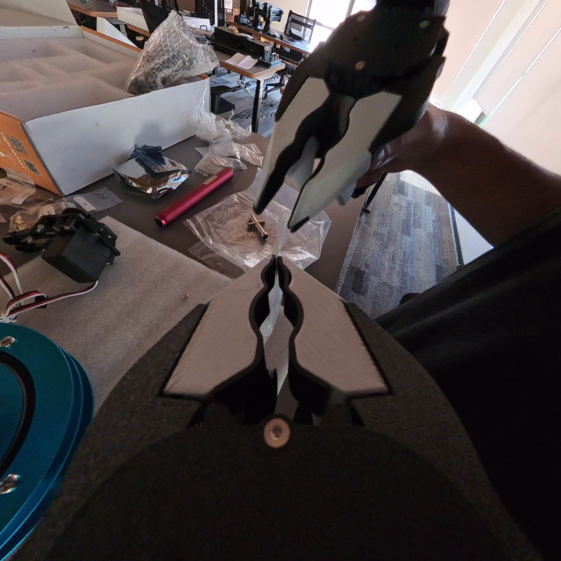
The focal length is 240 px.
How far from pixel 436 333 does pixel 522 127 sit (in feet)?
11.40

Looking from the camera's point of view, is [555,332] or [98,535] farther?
[555,332]

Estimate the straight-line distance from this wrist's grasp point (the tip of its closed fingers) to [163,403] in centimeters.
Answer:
10.7

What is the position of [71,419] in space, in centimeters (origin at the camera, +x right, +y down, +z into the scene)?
(-11.1, 7.4, 12.5)

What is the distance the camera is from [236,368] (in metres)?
0.07

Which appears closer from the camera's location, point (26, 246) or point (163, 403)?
point (163, 403)

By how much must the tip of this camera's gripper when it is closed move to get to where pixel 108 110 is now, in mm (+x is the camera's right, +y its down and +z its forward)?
(-222, -205, 151)

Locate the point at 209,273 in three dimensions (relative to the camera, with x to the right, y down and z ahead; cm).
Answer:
(-8.4, -0.9, 27.6)

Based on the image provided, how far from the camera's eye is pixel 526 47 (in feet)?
9.74

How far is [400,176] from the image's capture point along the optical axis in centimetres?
321.7

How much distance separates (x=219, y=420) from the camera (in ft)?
0.19

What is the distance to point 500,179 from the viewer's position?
0.761 ft

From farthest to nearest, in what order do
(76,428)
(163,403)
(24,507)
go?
(76,428)
(24,507)
(163,403)

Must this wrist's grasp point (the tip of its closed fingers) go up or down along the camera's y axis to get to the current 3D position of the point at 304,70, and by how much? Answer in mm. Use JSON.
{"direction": "up", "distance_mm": 137}

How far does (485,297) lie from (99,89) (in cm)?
57.6

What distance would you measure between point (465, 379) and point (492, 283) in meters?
0.09

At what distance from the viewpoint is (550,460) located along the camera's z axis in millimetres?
122

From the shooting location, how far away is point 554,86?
7.081ft

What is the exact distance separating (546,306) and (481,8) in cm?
642.0

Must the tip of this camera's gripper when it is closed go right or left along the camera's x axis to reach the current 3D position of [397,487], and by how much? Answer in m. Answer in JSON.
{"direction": "right", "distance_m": 0.022}

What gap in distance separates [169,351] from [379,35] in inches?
8.74

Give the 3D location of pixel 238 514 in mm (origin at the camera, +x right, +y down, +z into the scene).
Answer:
(-7, 40, 41)

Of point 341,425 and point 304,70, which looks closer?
point 341,425

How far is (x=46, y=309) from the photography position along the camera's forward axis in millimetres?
214

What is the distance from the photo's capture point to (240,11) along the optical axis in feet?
15.17

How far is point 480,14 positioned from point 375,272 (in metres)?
5.24

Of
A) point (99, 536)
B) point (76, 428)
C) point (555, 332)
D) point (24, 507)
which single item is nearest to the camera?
point (99, 536)
